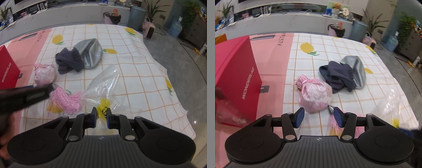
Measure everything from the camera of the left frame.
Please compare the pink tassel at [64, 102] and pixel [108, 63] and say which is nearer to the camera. the pink tassel at [64, 102]
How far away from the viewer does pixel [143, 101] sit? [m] about 0.216 m
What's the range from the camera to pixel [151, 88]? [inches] about 9.3 in
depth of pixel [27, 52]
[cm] about 27.8 cm
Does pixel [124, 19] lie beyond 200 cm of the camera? no
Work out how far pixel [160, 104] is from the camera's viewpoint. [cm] about 21.4 cm
